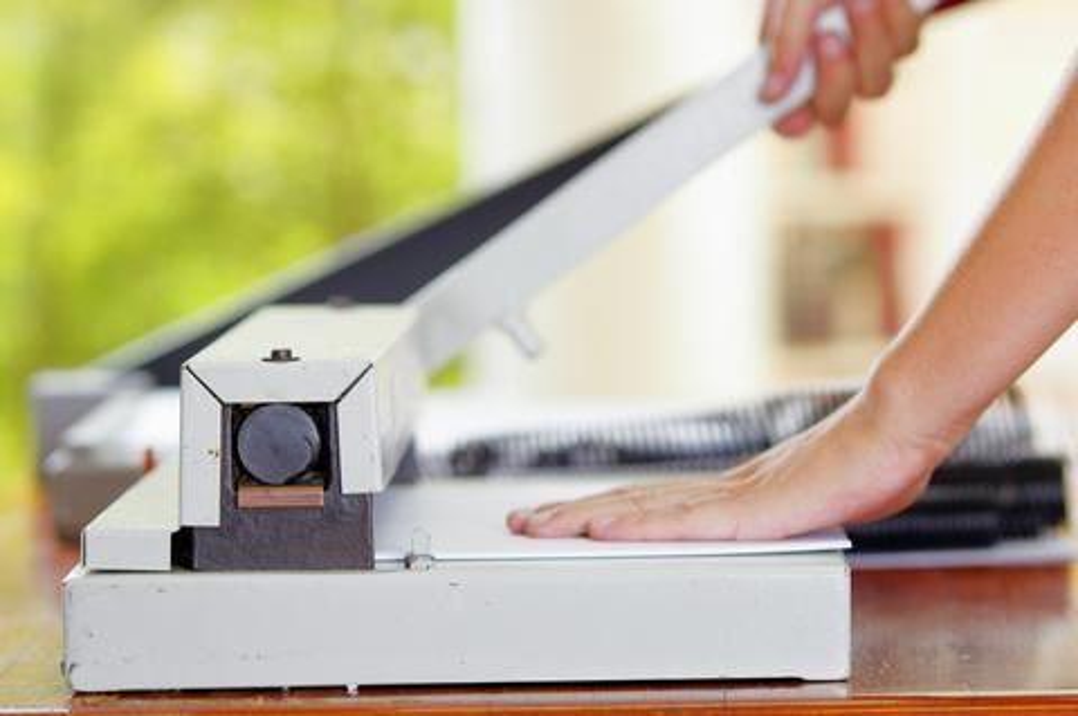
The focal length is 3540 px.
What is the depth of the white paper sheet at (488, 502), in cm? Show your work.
Edge pixels: (374, 538), (842, 532)
Real span ≈ 19.7 cm
Apparent span = √((842 - 374)² + (538 - 532)²) = 468 px
Depth = focal length × real span / apparent span = 3540 × 19.7 / 468 = 149.0 cm
